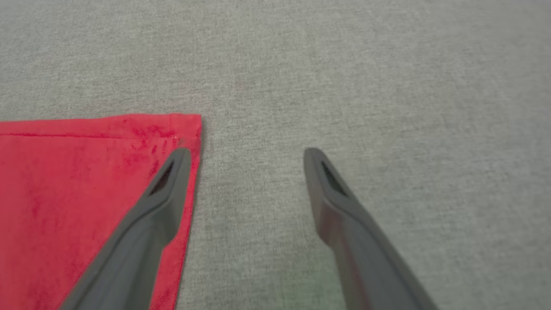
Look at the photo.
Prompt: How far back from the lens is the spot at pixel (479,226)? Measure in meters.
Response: about 0.145 m

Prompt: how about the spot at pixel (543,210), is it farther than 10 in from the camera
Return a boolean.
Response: false

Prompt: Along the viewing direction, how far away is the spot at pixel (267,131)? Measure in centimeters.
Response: about 16.3 cm

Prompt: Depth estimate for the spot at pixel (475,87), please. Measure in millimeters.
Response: about 179 mm

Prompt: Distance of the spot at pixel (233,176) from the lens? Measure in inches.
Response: about 6.0 in

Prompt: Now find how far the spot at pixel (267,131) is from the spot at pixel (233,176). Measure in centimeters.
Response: about 3.2 cm

